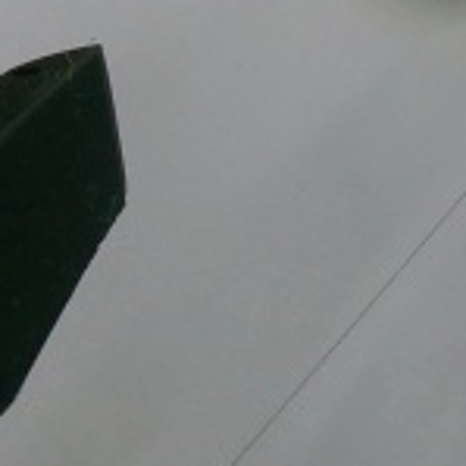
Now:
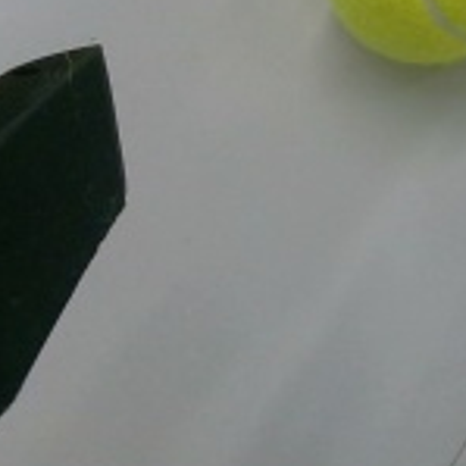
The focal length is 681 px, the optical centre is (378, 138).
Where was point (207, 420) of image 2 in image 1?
[243, 185]
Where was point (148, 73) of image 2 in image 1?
out of view
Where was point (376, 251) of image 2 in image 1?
[384, 85]
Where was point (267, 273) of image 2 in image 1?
[296, 92]
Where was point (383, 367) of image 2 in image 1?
[383, 162]
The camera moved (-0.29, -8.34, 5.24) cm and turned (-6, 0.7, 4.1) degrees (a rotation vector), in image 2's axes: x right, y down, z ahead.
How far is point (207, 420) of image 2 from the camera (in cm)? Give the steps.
Match in image 1: (243, 185)
Lens distortion: small
Corrected for the turn = (243, 185) rotated by (6, -0.7, -4.1) degrees = (236, 124)
Disparity in y = 124 - 420 = -296 px
Pixels from centre = 124 - 138 = -14 px
Depth = (focal length · move down - pixels from centre · move ahead) / disparity = (681 · (-8.34) - (-14) · 5.24) / (-296) = (-5679.54 - (-73.36)) / (-296) = -5606.18 / (-296) = 18.9 cm
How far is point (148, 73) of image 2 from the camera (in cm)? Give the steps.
Match in image 1: out of view, so can't triangulate
Estimated depth ≈ 23.2 cm
